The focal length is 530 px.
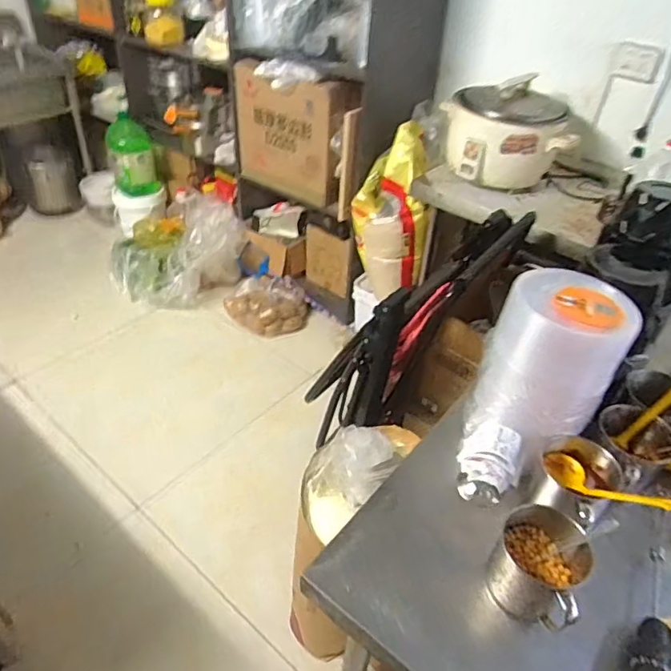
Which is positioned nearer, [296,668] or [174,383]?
[296,668]

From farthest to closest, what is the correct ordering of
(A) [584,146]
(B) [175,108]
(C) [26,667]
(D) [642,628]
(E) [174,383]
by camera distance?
1. (B) [175,108]
2. (E) [174,383]
3. (A) [584,146]
4. (C) [26,667]
5. (D) [642,628]

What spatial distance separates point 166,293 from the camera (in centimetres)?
224.3

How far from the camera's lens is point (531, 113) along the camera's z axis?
1.538 meters

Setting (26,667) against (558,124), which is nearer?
(26,667)

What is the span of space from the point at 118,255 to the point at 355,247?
1063 millimetres

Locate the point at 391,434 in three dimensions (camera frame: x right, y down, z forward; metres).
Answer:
(0.133, 0.236, 1.277)

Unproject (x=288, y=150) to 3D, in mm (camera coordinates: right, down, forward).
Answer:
(-185, -728, 2110)

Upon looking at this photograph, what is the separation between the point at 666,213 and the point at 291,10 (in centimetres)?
148.9

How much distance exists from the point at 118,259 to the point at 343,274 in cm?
98.2

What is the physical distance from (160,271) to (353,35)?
1234 millimetres

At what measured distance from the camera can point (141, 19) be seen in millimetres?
2349

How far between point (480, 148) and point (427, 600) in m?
1.326

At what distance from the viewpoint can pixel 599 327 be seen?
28.79 inches

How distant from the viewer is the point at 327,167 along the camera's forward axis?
2.045 metres

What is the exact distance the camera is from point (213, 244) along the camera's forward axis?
227.2 cm

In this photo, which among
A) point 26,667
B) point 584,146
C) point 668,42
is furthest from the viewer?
point 584,146

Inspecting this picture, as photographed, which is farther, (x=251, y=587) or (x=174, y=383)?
(x=174, y=383)

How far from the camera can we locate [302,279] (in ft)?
7.843

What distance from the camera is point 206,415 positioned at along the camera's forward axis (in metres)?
1.966

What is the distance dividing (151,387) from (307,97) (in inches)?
48.32

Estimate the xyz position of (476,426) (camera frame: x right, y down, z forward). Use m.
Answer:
(0.227, 0.147, 0.862)

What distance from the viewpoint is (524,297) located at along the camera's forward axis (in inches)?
29.53
